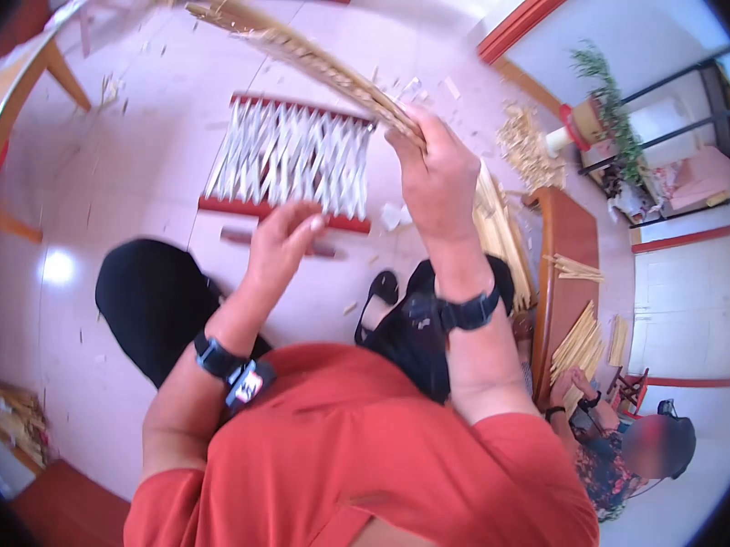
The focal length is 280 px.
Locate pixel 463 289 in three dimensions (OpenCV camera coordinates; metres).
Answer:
(0.097, 0.016, 0.267)

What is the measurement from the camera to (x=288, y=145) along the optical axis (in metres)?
0.49

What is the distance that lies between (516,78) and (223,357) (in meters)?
1.77

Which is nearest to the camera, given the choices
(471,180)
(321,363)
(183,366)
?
(471,180)

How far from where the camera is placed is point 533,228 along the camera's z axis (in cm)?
112.1

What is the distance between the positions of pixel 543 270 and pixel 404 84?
0.89 metres

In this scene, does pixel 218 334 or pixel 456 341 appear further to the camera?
pixel 456 341

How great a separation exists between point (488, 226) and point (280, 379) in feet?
2.79

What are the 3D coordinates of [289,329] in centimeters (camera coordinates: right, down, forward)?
(-22.0, 16.7, 79.4)

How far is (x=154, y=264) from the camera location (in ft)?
5.69

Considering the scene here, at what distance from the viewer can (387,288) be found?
80.8 centimetres

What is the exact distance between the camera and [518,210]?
1.06 metres

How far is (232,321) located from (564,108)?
1688mm

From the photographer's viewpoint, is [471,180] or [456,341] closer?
[471,180]

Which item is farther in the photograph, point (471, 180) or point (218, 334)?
point (218, 334)

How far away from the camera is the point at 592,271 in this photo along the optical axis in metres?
0.92

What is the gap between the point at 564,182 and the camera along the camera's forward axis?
1282 mm

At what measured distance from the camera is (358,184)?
0.52 metres

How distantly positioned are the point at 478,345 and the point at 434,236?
0.13 meters

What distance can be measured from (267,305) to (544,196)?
110.4 cm

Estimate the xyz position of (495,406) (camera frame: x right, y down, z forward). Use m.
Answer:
(0.140, 0.145, 0.255)

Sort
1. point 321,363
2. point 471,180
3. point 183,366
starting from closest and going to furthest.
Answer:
point 471,180 < point 183,366 < point 321,363

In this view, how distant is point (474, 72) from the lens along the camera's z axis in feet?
3.54
